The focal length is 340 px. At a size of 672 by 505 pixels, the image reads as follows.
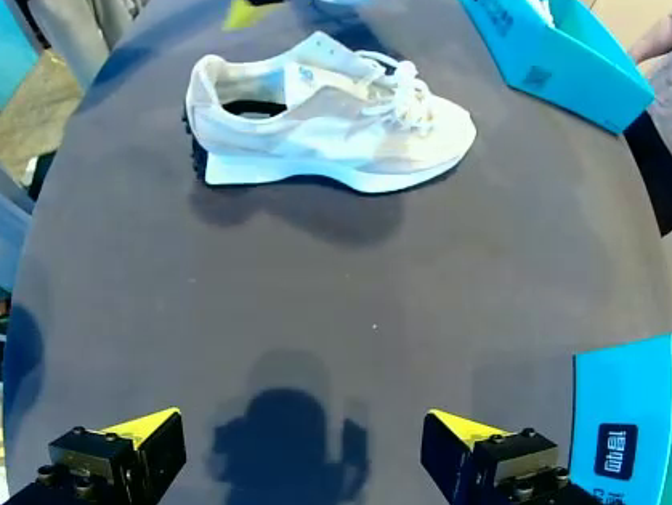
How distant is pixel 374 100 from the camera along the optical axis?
254mm

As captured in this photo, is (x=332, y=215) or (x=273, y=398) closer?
(x=273, y=398)

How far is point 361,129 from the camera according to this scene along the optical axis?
0.894 feet

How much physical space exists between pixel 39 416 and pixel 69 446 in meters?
0.302

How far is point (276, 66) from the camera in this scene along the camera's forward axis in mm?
280

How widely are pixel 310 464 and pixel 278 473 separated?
0.094ft

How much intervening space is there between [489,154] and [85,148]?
0.506 meters

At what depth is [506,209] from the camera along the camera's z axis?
35.5 centimetres

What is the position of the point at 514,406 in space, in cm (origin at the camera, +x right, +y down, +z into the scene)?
(18.1, 14.5, 27.6)

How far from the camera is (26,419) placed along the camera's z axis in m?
0.205

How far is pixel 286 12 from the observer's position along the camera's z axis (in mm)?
458

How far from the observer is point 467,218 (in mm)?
341

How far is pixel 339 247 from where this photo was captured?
31.2cm

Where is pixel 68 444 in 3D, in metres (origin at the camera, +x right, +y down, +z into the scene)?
(-0.068, 0.047, 0.055)

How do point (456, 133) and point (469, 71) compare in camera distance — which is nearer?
point (456, 133)

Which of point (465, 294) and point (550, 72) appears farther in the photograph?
point (550, 72)

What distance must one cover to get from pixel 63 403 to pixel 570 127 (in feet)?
2.580
